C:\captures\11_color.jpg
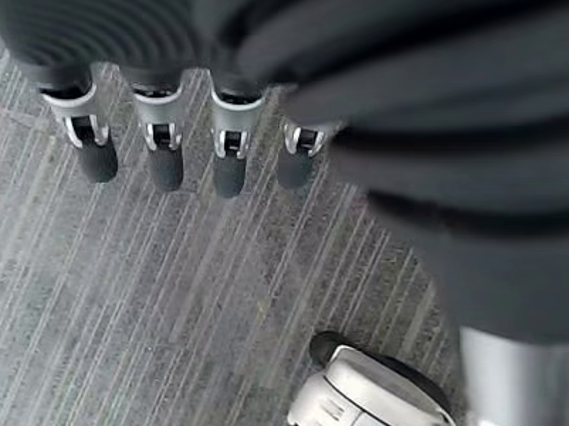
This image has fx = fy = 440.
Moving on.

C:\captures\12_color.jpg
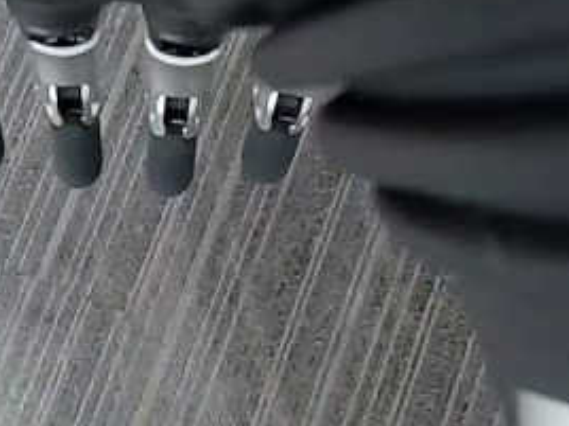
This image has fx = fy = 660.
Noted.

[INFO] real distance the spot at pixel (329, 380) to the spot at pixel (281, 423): 6 centimeters
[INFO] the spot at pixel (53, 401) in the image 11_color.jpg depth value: 65 centimeters
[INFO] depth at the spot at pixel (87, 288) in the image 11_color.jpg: 67 centimeters
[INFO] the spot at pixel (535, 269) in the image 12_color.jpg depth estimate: 9 centimeters
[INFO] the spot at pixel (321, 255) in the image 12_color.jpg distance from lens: 68 centimeters
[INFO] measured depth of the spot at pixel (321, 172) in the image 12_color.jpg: 70 centimeters
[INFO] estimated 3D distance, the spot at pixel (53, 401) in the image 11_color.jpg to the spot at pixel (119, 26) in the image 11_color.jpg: 74 centimeters
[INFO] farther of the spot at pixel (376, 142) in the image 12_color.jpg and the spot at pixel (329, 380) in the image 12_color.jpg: The spot at pixel (329, 380) in the image 12_color.jpg
